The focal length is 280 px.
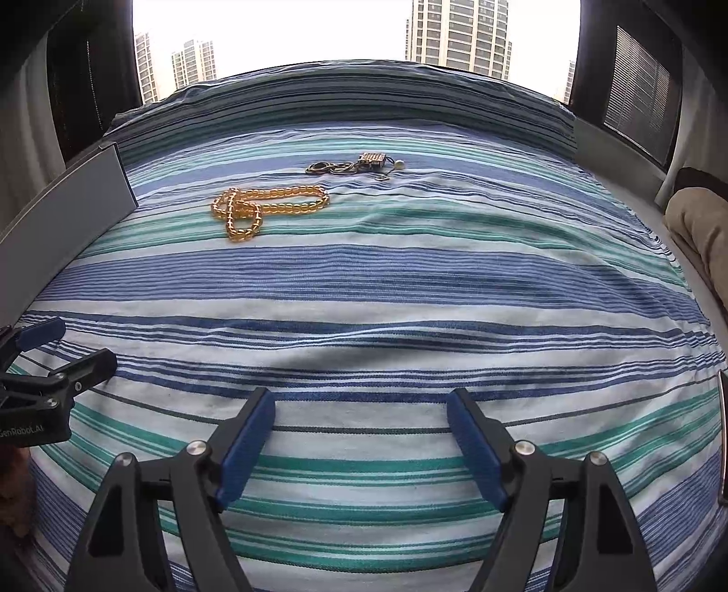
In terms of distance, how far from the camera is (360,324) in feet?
0.461

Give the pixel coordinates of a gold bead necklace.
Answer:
(269, 205)

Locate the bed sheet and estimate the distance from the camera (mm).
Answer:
[410, 292], 154 mm

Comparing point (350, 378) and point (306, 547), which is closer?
point (306, 547)

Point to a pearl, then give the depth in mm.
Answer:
[400,165], 269 mm

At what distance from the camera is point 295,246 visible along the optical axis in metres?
0.183

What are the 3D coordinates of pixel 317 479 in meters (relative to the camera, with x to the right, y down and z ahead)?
(-0.017, 0.064, 0.093)

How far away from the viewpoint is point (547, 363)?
12.3cm

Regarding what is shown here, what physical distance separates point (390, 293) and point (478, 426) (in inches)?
3.50

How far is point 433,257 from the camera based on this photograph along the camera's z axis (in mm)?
174

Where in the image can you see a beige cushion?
(701,223)

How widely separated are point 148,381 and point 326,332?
0.104 m

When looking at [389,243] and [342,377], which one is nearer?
[342,377]

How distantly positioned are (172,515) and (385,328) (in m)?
0.137

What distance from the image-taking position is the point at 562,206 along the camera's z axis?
245 millimetres

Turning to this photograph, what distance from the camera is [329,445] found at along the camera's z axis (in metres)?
0.103

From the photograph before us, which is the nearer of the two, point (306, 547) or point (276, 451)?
point (306, 547)

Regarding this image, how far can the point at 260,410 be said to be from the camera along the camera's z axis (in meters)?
0.096

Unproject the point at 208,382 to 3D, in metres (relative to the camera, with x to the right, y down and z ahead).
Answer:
(-0.074, 0.034, 0.118)

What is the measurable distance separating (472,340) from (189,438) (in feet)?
0.477

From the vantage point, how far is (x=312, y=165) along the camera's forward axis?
0.889 ft

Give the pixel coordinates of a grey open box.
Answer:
(59, 214)
